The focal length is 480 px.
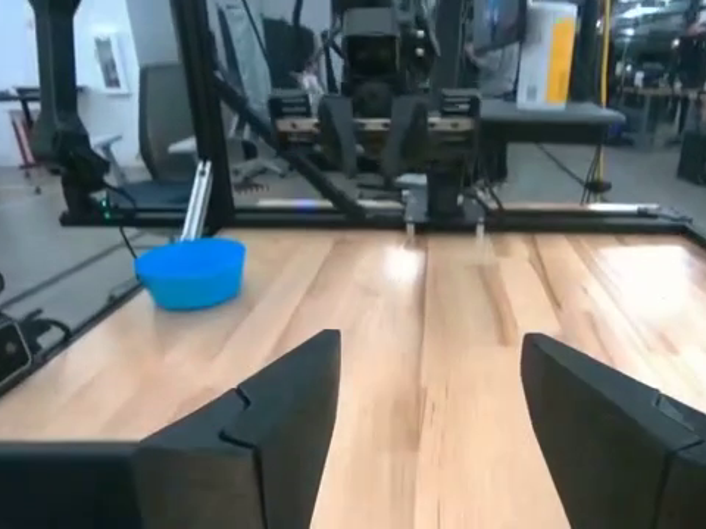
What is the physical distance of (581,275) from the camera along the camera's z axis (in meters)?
0.58

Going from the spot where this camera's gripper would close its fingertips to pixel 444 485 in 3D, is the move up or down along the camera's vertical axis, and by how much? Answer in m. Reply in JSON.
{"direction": "down", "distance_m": 0.124}

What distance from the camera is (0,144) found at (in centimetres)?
416.9

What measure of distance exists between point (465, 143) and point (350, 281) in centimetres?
23.8

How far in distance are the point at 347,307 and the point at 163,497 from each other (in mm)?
489

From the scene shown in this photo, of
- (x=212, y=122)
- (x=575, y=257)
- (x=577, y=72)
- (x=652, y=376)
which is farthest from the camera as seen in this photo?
(x=577, y=72)

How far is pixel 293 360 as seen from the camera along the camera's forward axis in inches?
3.46

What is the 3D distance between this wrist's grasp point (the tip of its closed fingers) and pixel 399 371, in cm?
31.9

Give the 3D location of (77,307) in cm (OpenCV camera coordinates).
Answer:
(-30.8, 4.9, 56.1)

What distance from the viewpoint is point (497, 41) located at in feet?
3.49

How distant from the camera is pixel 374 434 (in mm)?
348

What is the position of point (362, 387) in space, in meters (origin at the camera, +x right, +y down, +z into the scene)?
(0.009, 0.103, 0.399)

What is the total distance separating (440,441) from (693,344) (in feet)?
0.92

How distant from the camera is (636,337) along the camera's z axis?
440 mm

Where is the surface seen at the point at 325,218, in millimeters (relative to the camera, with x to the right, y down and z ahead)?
(-43, -75, 785)

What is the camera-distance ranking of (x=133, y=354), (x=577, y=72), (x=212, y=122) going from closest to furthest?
(x=133, y=354)
(x=212, y=122)
(x=577, y=72)

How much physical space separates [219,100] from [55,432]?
1.727 feet

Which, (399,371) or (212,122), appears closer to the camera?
(399,371)

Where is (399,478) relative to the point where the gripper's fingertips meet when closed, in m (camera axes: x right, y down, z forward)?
(0.010, 0.122, 0.202)

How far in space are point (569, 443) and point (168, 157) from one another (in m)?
2.59

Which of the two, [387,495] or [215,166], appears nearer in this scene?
[387,495]

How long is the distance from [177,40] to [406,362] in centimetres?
58.8

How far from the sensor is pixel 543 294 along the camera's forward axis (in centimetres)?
53.6

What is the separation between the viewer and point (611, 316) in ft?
1.57

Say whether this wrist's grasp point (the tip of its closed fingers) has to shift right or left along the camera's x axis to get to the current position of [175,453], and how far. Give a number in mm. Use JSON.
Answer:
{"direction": "left", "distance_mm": 35}

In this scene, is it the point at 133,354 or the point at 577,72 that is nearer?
the point at 133,354

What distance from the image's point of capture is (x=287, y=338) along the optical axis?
47.6 cm
